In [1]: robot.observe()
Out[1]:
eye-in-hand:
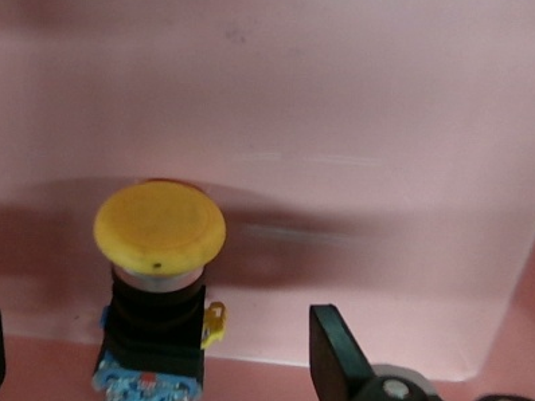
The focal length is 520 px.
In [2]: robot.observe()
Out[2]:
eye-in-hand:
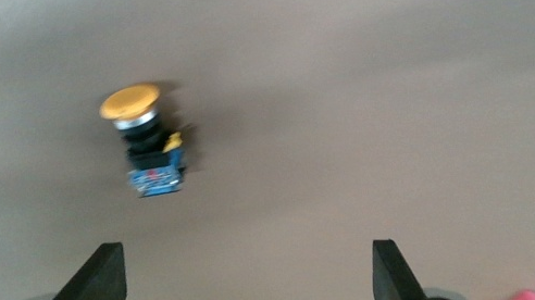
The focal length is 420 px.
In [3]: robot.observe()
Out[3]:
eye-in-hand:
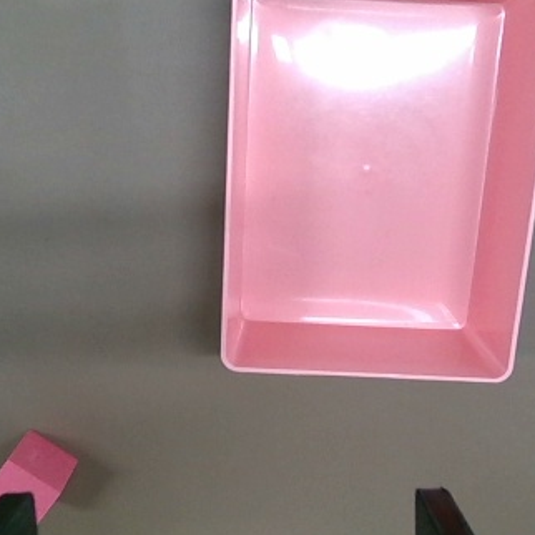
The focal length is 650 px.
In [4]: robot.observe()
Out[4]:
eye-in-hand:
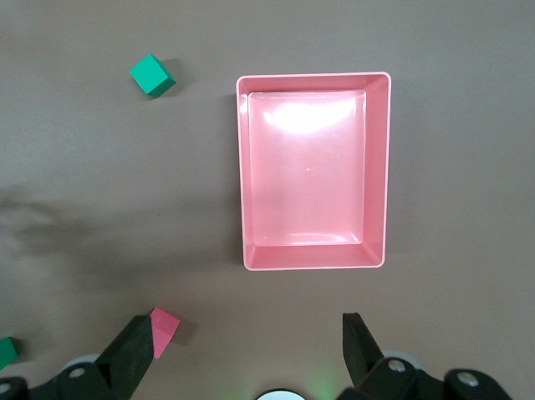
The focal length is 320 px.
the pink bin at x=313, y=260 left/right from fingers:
right 0.095 meters
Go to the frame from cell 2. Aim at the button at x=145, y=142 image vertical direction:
up
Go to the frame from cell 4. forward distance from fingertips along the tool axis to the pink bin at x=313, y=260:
0.410 meters
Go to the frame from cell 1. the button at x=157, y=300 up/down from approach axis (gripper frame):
up 0.007 meters
